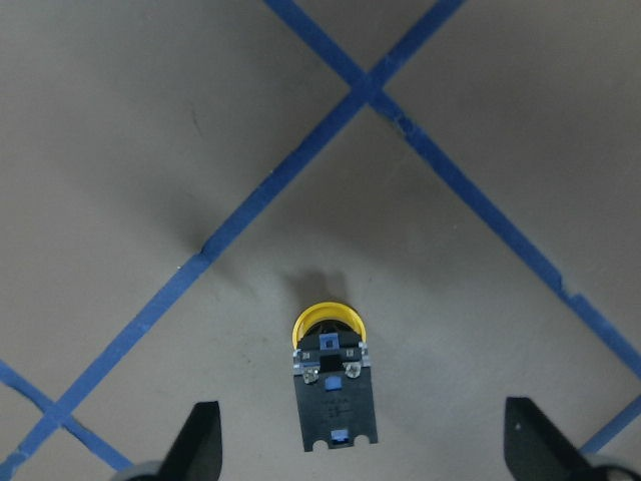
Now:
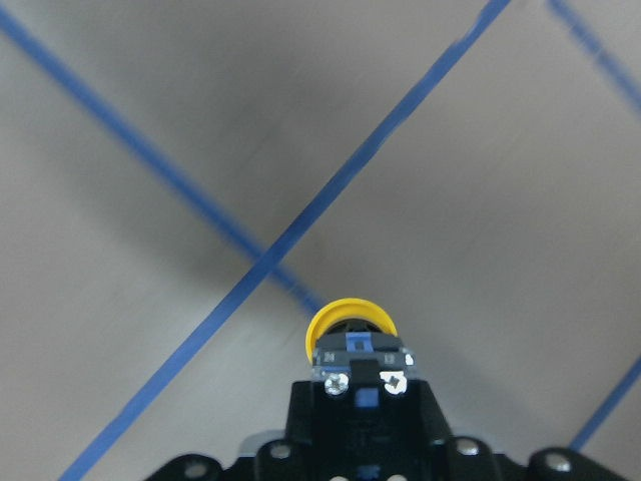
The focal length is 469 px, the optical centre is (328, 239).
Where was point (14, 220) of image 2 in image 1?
[24, 87]
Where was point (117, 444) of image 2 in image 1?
[131, 344]
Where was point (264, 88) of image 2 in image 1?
out of view
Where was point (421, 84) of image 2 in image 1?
out of view
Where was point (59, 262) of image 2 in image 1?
[73, 139]
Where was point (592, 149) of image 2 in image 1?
out of view
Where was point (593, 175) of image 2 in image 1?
out of view
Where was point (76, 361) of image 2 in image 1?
[90, 252]
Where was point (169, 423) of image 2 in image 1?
[187, 327]
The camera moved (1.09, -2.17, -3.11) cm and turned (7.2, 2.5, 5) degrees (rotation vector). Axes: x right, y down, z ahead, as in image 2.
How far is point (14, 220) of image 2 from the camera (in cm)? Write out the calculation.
Same point in image 1: (24, 87)
Lens distortion: small
Corrected for the turn = (24, 87) rotated by (-7.2, -2.5, -5) degrees = (-6, 174)
Disparity in y = 174 - 220 = -46 px
Pixels from centre = 174 - 239 = -65 px
Depth = (focal length × move down - pixels from centre × move ahead) / disparity = (469 × (-2.17) - (-65) × (-3.11)) / (-46) = (-1017.73 - 202.15) / (-46) = -1219.88 / (-46) = 26.5 cm
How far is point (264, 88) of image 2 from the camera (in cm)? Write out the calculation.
Same point in image 1: out of view, so can't triangulate
Depth by eye ≈ 26.2 cm
